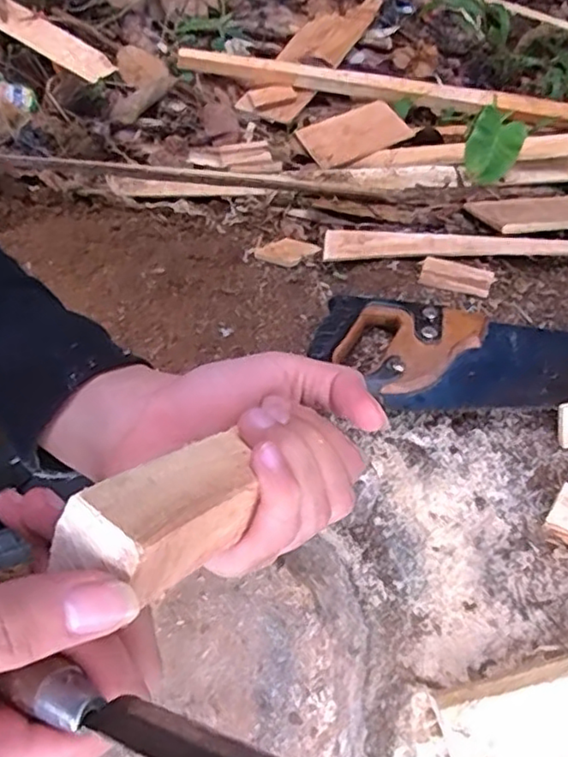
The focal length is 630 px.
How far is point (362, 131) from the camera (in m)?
0.961
